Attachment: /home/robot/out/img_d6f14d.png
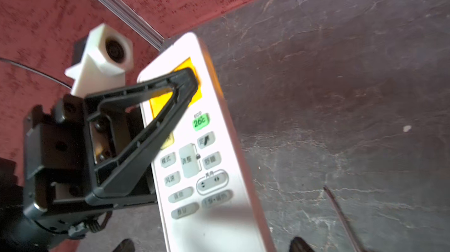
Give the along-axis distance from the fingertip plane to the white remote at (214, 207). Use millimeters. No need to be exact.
13 millimetres
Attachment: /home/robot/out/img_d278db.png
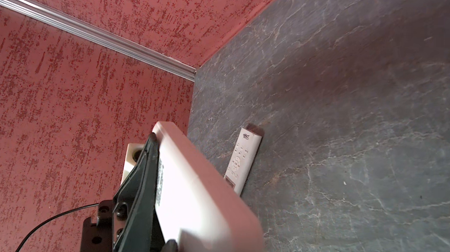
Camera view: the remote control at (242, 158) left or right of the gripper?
right
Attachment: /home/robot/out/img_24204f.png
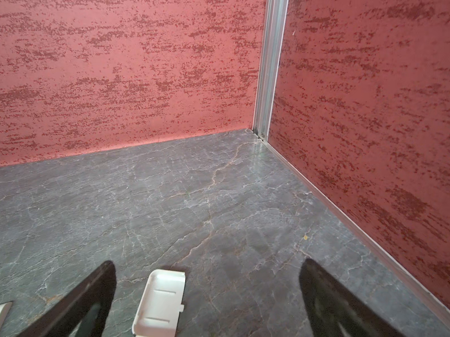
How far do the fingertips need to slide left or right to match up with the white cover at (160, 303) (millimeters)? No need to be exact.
left: 42 millimetres
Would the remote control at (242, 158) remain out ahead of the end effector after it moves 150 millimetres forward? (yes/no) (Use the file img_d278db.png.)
yes
